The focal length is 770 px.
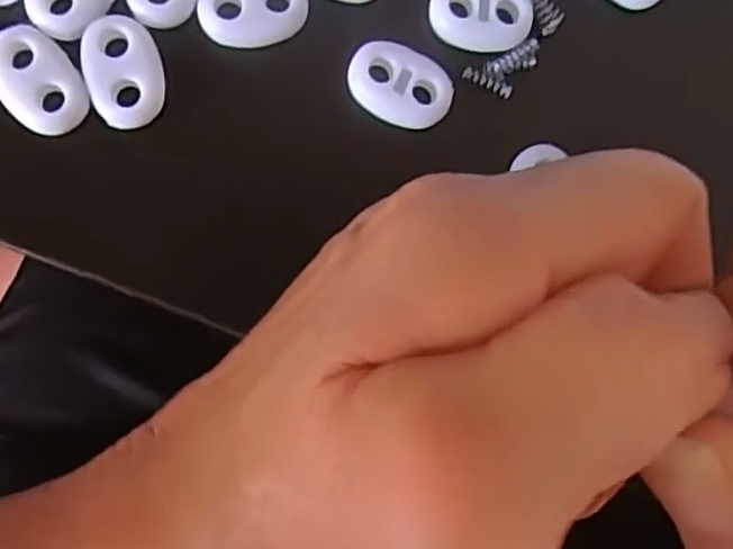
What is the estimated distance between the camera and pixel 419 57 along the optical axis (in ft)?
0.535

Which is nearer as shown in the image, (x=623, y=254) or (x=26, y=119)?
(x=623, y=254)

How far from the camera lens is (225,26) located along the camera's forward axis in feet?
0.523

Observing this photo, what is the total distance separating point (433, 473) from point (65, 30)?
0.409 ft

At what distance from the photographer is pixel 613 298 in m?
0.092

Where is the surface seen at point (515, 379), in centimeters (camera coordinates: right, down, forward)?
(1.6, 1.1, 8.3)

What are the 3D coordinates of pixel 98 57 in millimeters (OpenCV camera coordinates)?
(-54, -44, 155)

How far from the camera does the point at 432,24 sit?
167 mm

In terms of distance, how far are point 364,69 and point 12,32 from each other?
71 mm

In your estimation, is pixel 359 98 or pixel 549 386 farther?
pixel 359 98

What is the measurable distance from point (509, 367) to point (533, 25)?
0.110 m

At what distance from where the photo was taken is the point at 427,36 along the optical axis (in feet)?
0.552

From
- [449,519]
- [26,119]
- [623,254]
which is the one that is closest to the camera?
[449,519]

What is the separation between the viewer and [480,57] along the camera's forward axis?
16.9cm

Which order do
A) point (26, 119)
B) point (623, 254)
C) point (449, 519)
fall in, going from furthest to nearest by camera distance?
point (26, 119) > point (623, 254) > point (449, 519)

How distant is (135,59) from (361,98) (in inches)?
1.84

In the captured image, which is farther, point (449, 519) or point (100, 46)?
point (100, 46)

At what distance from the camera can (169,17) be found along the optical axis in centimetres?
15.8

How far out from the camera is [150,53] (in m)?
0.156

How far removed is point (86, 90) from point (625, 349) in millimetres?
118

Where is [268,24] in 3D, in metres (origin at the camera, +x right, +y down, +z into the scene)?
(-0.021, -0.052, 0.160)

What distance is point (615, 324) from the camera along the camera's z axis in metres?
0.089
